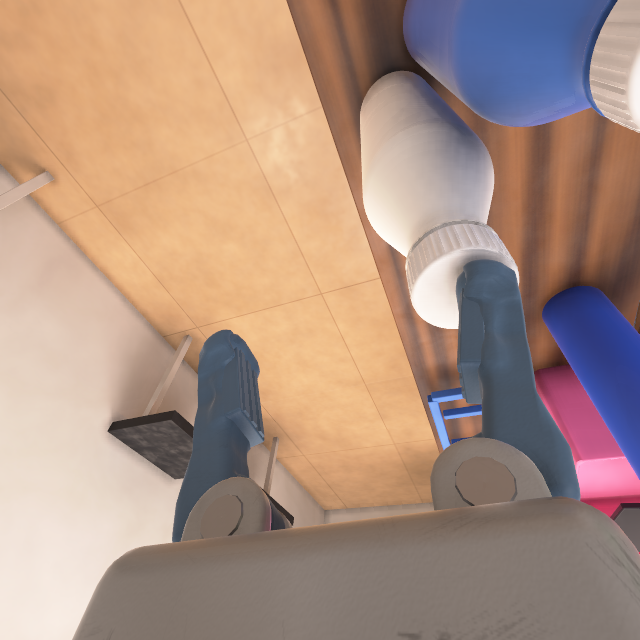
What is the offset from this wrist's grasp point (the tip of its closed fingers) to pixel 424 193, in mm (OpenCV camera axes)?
(32, -51, 15)

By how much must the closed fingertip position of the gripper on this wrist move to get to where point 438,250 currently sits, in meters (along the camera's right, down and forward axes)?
(0.028, -0.023, -0.012)

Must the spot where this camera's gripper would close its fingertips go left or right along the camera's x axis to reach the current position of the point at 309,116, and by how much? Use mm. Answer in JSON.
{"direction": "left", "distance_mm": 39}

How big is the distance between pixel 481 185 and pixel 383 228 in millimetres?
44

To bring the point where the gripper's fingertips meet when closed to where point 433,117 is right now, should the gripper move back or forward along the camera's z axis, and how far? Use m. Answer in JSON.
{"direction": "forward", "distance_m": 0.040}

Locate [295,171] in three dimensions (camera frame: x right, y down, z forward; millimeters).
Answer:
(-76, -461, 1082)

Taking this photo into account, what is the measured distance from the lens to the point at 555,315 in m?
0.41

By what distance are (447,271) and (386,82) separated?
0.22 meters

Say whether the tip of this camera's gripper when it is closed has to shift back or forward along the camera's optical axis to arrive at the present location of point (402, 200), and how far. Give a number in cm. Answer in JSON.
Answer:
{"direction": "forward", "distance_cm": 2.2}

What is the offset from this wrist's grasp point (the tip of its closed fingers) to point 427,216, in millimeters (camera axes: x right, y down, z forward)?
(31, -40, 10)

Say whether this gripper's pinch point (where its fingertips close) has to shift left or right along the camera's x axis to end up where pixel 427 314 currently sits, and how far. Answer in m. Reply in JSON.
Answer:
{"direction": "right", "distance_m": 0.028}

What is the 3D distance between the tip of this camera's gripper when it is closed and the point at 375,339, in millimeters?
1437

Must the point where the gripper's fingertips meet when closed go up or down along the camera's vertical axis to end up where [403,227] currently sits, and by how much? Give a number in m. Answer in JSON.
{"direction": "up", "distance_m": 0.039}

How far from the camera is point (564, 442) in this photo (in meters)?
0.06

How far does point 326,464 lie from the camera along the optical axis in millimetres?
2351

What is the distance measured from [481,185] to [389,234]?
4.1 centimetres

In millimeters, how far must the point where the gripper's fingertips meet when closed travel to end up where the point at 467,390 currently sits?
48

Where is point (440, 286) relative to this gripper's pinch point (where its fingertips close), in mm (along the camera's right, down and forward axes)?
(30, -11, -9)

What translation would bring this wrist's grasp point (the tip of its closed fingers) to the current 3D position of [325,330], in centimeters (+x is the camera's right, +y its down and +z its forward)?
(1.4, 4.5, 140.1)

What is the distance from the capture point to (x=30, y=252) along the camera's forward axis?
1.16 meters
